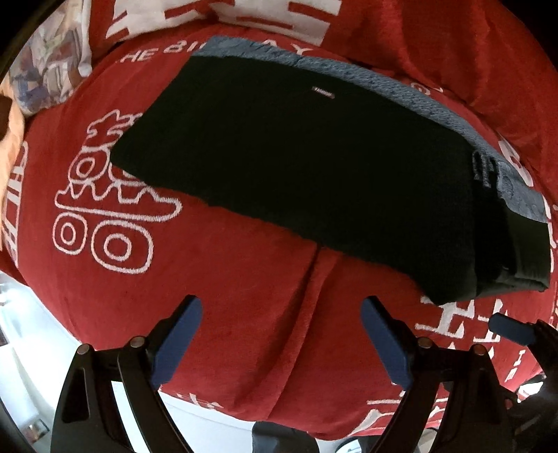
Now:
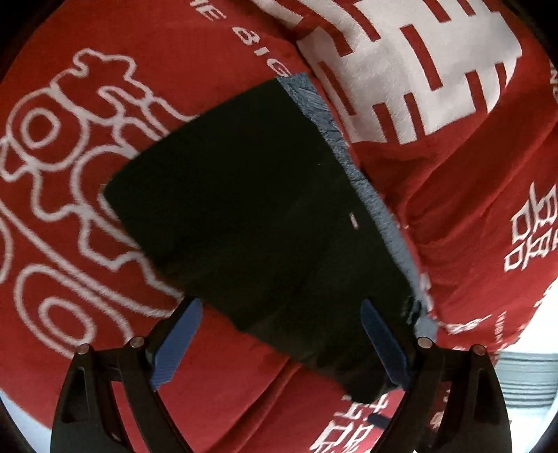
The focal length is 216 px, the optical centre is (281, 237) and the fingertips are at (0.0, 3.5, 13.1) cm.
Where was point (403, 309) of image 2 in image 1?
[474, 170]
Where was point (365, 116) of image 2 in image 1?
[295, 20]
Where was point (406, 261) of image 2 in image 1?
[440, 111]
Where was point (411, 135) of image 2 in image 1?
[334, 3]
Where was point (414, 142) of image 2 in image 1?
[344, 7]
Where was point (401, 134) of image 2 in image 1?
[326, 8]
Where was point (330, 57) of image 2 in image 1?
[233, 10]
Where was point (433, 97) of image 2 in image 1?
out of view
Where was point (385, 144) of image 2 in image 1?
[332, 26]
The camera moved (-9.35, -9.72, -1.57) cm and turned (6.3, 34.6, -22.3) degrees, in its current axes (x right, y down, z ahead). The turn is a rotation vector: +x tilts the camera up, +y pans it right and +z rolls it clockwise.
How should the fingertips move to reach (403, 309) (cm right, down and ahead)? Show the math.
Match in image 1: (474, 170)
Lens distortion: too large to triangulate
Depth ≈ 28.1 cm
Right of the camera ≈ 18.8 cm
Down from the camera ≈ 11.1 cm
From the fingertips = (right, down, depth) − fingertips = (18.8, 11.1, 28.1) − (0.0, 3.5, 13.1) = (18.8, 7.6, 15.0) cm
Is that point where the fingertips would close? no
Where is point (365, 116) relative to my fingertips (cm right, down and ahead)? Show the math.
Match in image 1: (295, 20)
Lens distortion: too large to triangulate
Depth ≈ 21.3 cm
Right of the camera ≈ 10.0 cm
Down from the camera ≈ -14.4 cm
From the fingertips = (right, down, depth) − fingertips = (10.0, -14.4, 21.3) − (0.0, 3.5, 13.1) = (10.0, -17.9, 8.2) cm
Is that point where the fingertips would close? no
